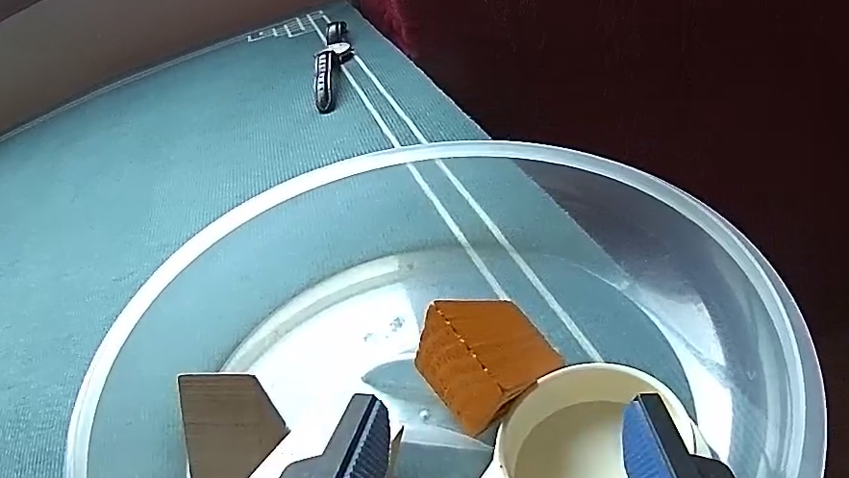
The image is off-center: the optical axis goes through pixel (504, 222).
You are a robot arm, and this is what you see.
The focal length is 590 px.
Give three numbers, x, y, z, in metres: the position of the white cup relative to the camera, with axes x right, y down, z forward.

0.012, 0.050, 0.153

